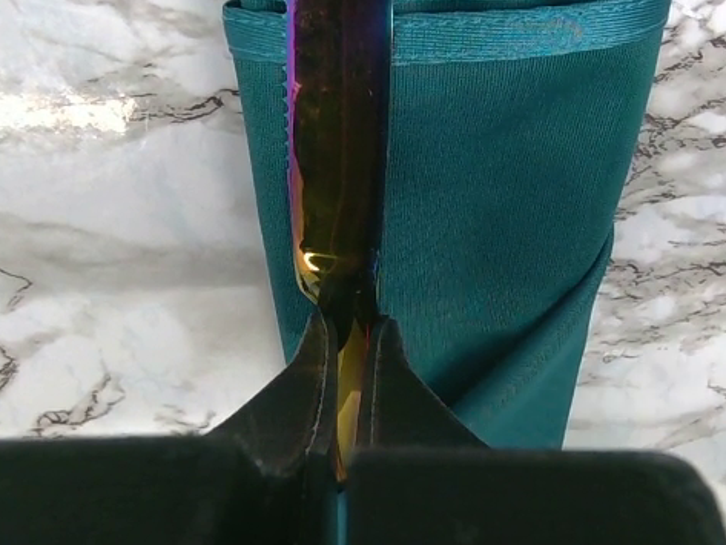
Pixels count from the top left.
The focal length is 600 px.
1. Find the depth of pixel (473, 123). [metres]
0.132
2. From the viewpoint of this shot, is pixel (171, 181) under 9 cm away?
no
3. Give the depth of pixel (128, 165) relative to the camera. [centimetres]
13.7
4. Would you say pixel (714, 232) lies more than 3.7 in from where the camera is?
yes
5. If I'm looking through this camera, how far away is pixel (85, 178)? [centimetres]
13.7
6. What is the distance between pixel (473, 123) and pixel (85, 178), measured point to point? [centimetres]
8.8
